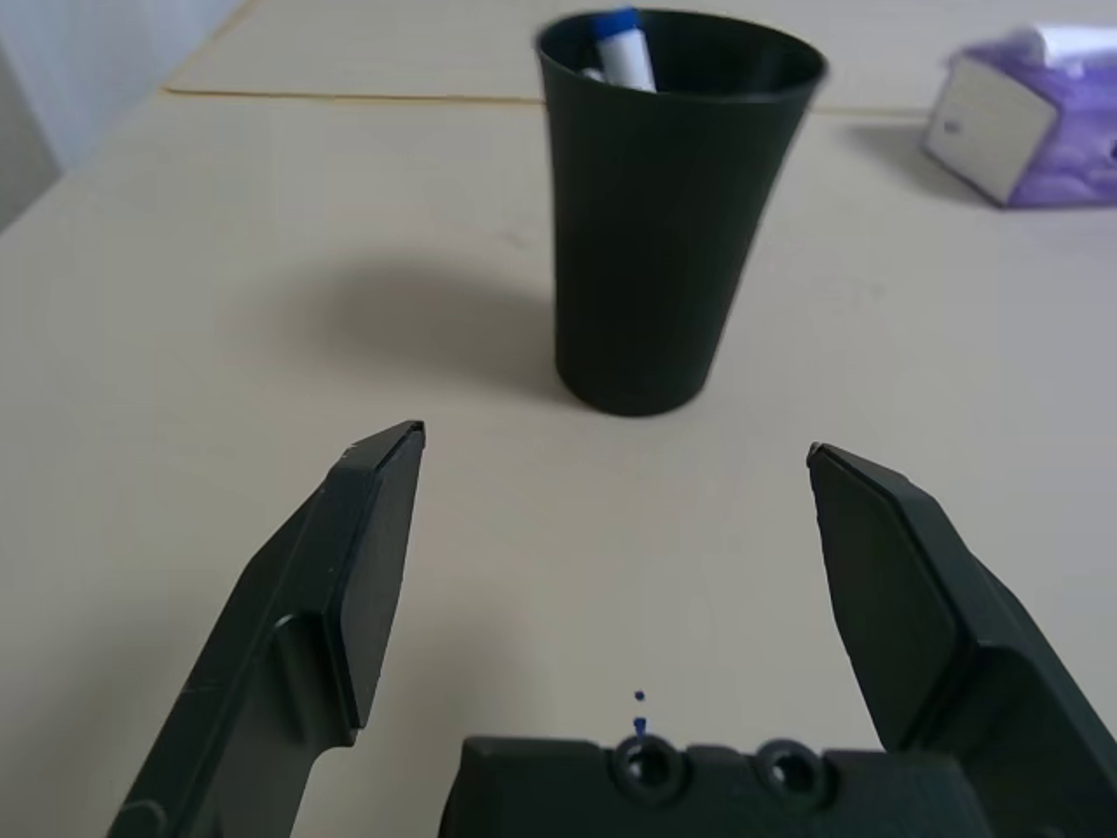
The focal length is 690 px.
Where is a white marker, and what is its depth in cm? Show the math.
Position in the image: (622, 44)
Edges: (601, 57), (646, 48)
Span in the image = √((646 - 601)² + (57 - 48)²) = 46 px
True span ≈ 1.4 cm
Depth = focal length × true span / span in the image = 690 × 1.4 / 46 = 21.0 cm
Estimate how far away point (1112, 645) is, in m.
0.197
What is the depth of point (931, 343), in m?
0.298
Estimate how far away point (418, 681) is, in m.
0.179
